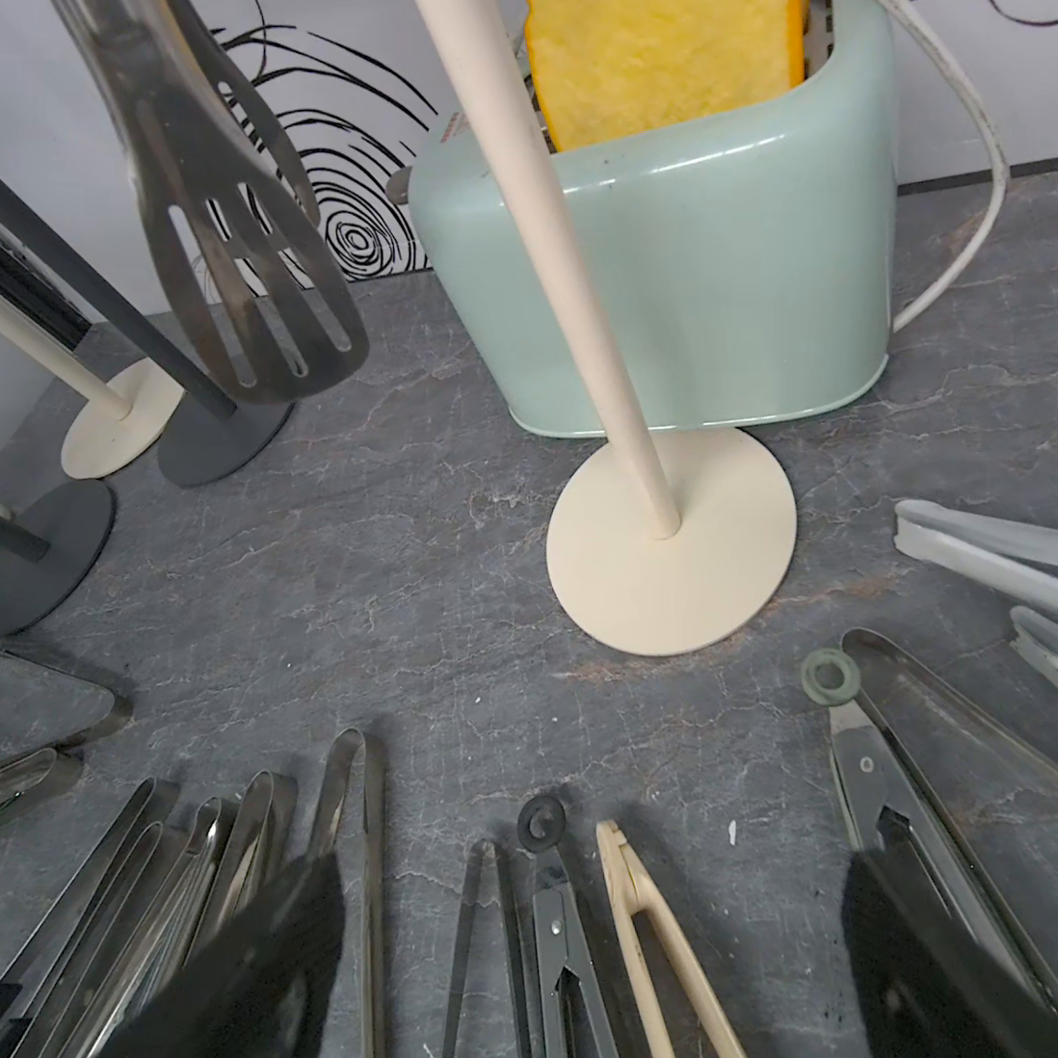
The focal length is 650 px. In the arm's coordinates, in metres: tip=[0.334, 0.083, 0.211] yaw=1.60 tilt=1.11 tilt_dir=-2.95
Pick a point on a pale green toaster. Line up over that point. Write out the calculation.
Pale green toaster: at (733, 215)
Where the gripper would land: (752, 963)
Offset right in the image ≈ 0.041 m, ignoring height (the point only appears left of the landing spot because of the viewpoint)
Offset up in the image ≈ 0.233 m
Image right, in the arm's axes = (cos(yaw), sin(yaw)) = (cos(1.60), sin(1.60)) = (-0.029, 1.000)
Image up, in the arm's axes = (-sin(yaw), cos(yaw)) = (-1.000, -0.029)
Move = offset right × image right + offset up × image up = 0.041 × (-0.029, 1.000) + 0.233 × (-1.000, -0.029) = (-0.234, 0.034) m
New position = tip + move = (0.334, 0.083) + (-0.234, 0.034) = (0.100, 0.117) m
Distance to move = √((-0.234)² + 0.034²) = 0.236 m
Lined up before moving (within 0.02 m)? 0.236 ≥ 0.02, so no
